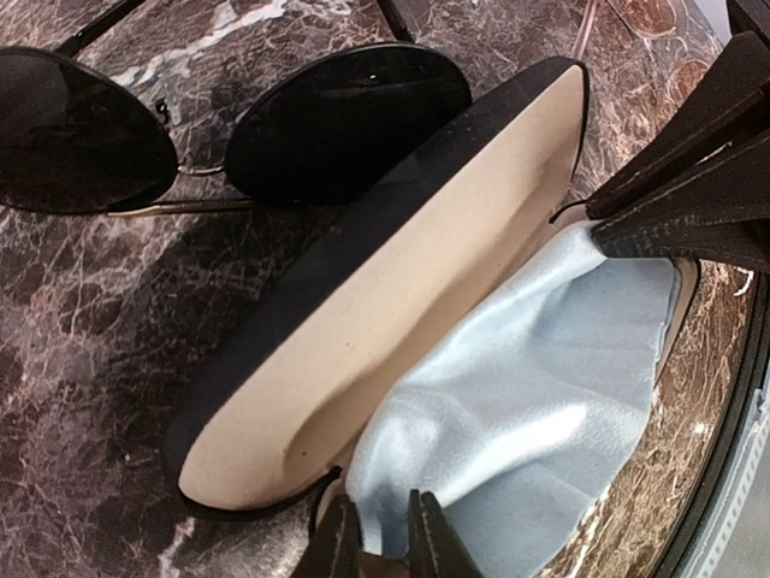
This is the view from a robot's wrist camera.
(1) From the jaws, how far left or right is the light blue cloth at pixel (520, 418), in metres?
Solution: It's 0.033 metres right.
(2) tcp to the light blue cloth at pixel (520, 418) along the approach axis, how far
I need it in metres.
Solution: 0.011 metres ahead.
